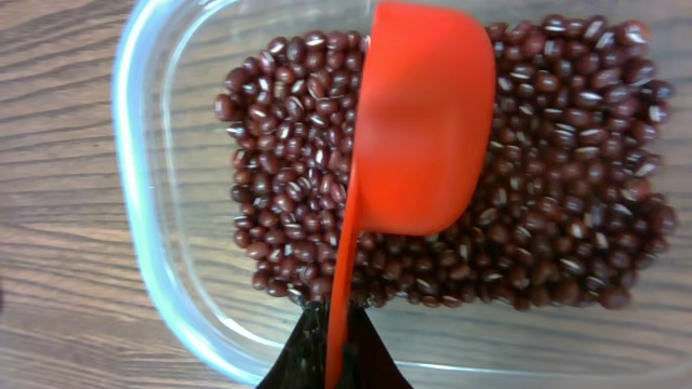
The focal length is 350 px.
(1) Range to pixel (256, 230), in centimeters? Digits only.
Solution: 12.8
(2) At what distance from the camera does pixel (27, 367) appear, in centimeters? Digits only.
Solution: 22.5
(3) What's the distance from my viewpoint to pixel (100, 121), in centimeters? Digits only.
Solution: 17.8
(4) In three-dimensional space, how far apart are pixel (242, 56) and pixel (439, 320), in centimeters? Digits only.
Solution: 14.8
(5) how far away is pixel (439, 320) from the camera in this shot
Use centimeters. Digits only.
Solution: 15.9
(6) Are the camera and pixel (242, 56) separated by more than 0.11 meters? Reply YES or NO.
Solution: YES
